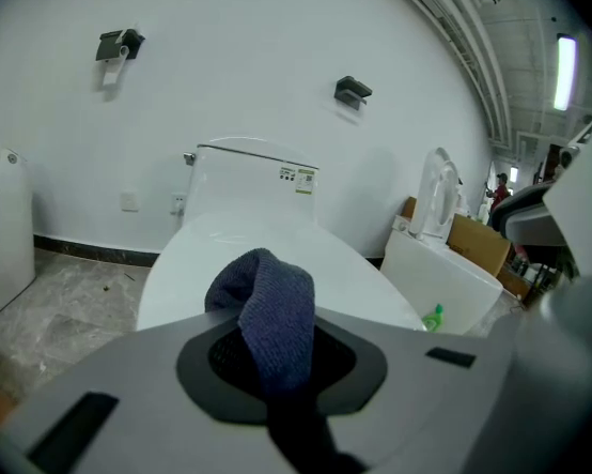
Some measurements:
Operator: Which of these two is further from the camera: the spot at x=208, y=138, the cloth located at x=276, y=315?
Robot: The farther one is the spot at x=208, y=138.
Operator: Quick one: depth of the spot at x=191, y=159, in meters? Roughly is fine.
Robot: About 0.33 meters from the camera.
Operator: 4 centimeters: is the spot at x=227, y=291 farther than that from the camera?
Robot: Yes
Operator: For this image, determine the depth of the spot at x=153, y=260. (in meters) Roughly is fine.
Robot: The depth is 0.65 meters.
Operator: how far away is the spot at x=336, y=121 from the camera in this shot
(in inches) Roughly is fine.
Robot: 28 inches.
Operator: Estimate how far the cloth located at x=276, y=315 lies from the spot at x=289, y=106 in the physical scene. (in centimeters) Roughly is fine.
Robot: I'd say 83 centimeters.
